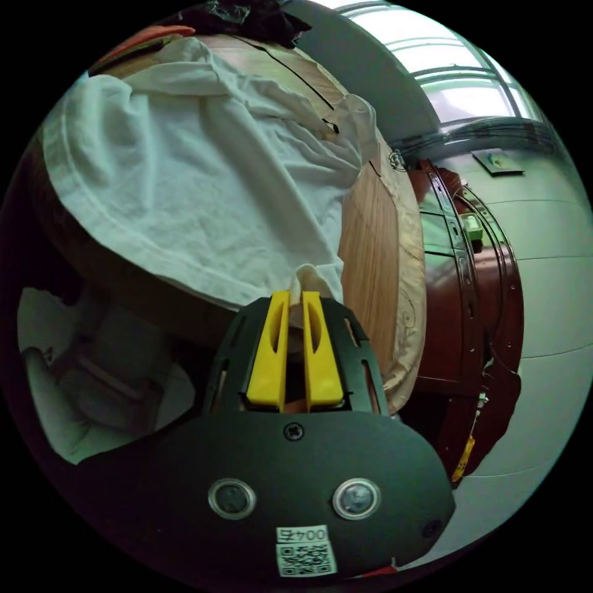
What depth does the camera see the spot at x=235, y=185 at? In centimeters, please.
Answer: 20.6 centimeters
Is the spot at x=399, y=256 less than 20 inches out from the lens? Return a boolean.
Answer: false
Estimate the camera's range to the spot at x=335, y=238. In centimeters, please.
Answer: 35.7 centimeters
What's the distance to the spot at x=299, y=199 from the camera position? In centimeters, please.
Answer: 27.4 centimeters
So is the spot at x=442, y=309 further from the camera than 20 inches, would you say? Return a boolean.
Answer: true
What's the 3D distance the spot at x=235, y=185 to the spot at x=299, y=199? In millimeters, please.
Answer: 117 millimeters
